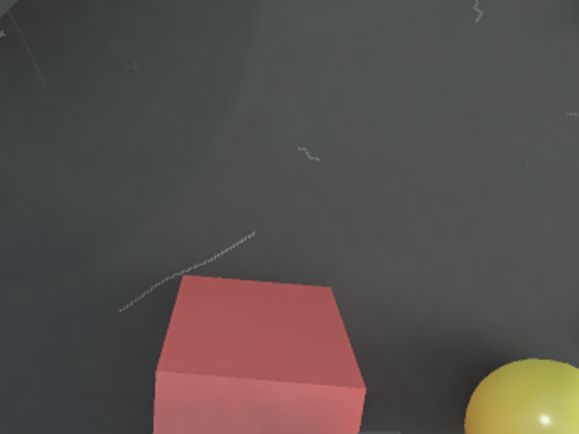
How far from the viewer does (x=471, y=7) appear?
0.524 ft

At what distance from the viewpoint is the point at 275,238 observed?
17.4cm

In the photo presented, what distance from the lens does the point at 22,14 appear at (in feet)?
0.495

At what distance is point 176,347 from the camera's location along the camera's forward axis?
0.133m

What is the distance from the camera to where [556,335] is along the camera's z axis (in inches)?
7.43

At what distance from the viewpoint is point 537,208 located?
177mm

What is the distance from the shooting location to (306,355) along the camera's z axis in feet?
0.450

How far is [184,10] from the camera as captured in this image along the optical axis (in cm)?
15.4

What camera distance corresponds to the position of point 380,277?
0.179 m
